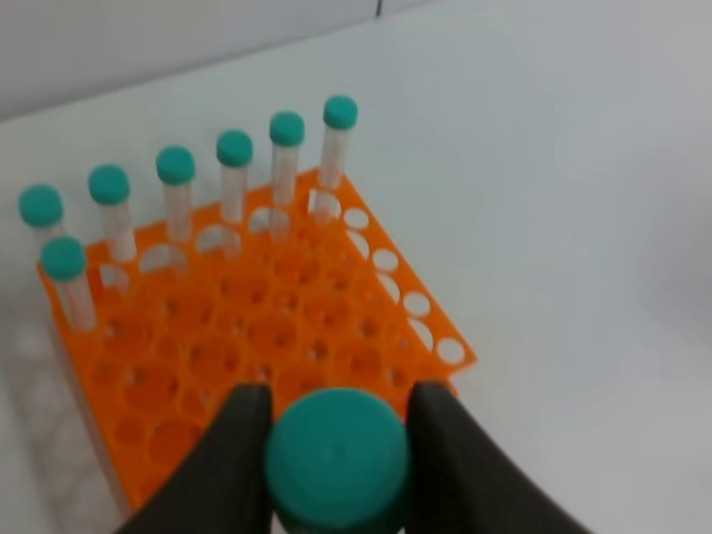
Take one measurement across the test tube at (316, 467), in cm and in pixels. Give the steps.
Actual span ≈ 2.0 cm
Edges: (263, 467), (410, 467)
Apparent span = 410 - 263 = 147 px
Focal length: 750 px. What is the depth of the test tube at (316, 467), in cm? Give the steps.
Distance = focal length × actual span / apparent span = 750 × 2.0 / 147 = 10.2 cm
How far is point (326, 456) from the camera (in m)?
0.10
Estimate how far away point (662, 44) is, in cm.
71.7
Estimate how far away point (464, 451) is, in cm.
9.2
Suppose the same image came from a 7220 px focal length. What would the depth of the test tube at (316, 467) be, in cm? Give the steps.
Distance = focal length × actual span / apparent span = 7220 × 2.0 / 147 = 98.2 cm
